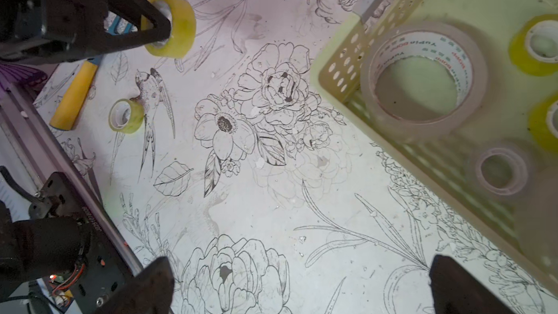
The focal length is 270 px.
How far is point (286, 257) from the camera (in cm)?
27.5
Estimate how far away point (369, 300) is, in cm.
24.5
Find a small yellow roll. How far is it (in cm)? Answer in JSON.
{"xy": [547, 45], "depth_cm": 24.0}
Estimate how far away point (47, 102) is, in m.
0.43
